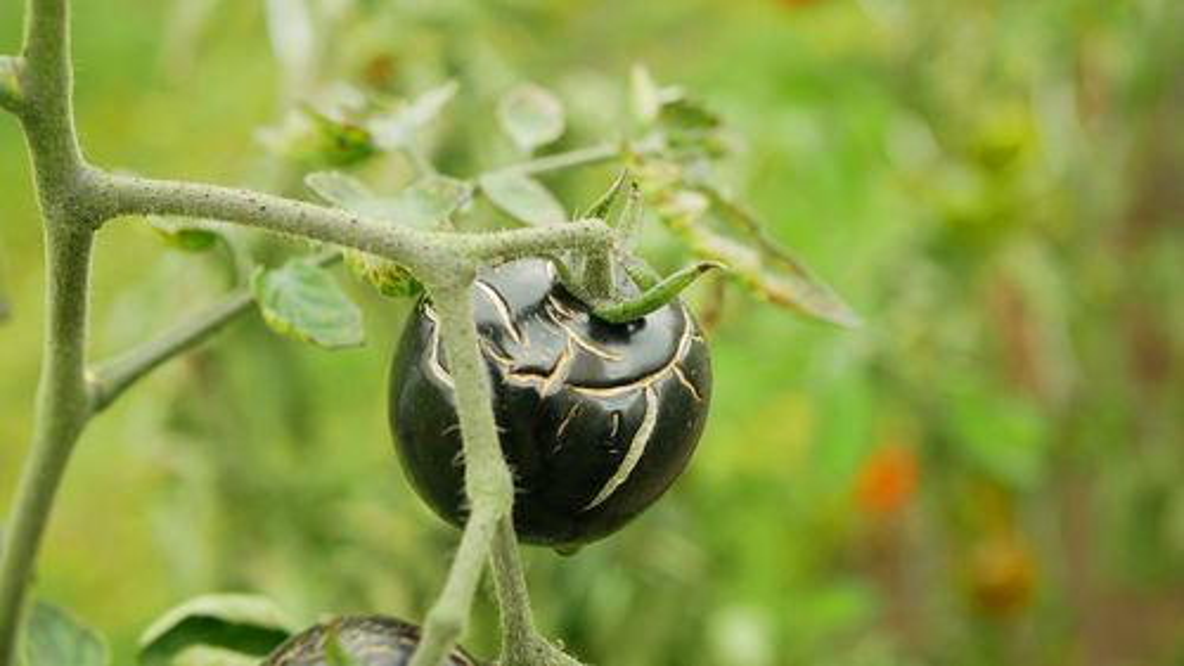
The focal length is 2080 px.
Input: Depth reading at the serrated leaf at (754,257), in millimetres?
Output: around 415 mm
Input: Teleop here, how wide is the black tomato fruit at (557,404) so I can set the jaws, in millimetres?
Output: around 53 mm
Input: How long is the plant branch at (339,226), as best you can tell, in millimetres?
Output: around 80 mm
